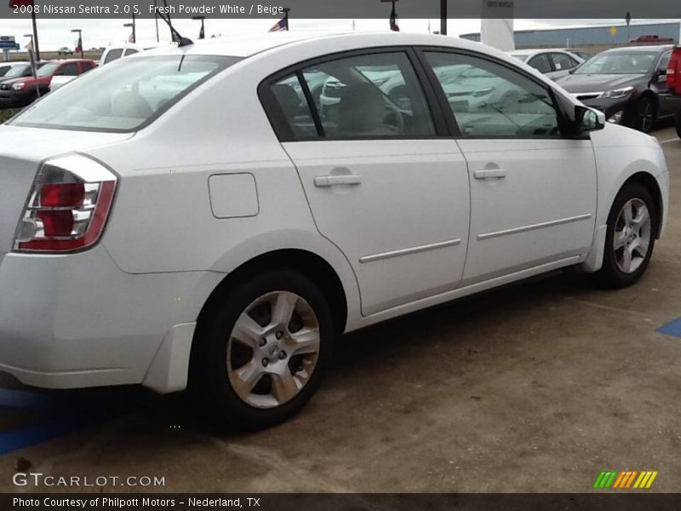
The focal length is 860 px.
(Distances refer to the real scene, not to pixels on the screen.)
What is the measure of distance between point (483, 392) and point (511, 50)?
1601 cm

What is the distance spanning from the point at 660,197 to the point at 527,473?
9.59 feet

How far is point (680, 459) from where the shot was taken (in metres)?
3.19

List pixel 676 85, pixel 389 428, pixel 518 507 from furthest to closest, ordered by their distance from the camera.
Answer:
pixel 676 85 > pixel 389 428 > pixel 518 507

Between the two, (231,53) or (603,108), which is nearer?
(231,53)

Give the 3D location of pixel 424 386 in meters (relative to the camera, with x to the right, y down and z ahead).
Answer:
(0.39, 0.60, 3.97)

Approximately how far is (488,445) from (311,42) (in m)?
1.87

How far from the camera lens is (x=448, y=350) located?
4.44m

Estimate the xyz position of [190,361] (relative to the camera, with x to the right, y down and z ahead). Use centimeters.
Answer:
(-57, 40, 328)

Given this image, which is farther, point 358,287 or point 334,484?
point 358,287

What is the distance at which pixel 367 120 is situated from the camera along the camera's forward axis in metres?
3.85

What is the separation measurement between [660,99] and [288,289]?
1239 centimetres

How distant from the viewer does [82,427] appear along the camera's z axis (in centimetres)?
364

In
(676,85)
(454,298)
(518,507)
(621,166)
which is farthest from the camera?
(676,85)

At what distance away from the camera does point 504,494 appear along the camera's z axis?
2.98 meters

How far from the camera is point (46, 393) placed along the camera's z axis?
4.04 m

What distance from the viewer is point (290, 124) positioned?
11.7ft

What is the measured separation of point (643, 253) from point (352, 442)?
285cm

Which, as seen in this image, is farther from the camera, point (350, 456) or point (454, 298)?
point (454, 298)

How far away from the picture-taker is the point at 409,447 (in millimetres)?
3350

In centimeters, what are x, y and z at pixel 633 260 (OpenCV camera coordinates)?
(184, 3, 540)

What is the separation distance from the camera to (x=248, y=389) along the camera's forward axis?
3398 mm

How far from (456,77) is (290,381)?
1.77 m
